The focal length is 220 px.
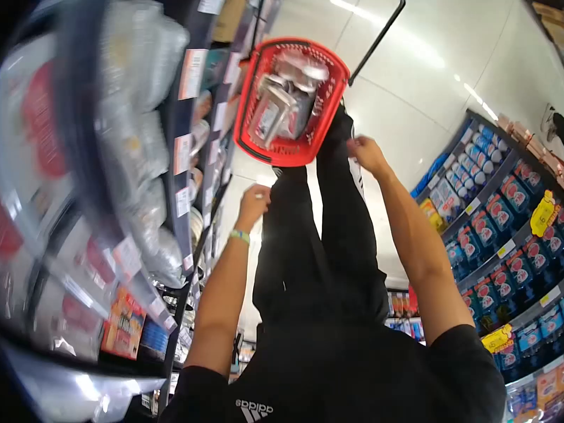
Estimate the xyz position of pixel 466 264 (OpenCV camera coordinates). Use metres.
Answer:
(0.889, 0.274, 0.747)

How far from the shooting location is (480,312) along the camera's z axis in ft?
1.82

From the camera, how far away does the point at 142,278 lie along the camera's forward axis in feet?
1.10

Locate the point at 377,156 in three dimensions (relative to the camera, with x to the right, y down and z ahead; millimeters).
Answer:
(211, -123, 438)

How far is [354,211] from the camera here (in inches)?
21.86

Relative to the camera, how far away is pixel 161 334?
2.006 feet

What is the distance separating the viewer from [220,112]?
59.7 centimetres

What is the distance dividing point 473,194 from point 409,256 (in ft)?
3.00

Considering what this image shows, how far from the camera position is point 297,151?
33.89 inches

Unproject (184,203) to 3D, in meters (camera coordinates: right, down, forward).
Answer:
(-0.256, -0.019, 0.525)

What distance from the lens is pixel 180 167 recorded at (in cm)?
44.0

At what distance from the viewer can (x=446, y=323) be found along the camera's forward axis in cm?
19.3

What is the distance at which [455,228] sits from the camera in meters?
0.86
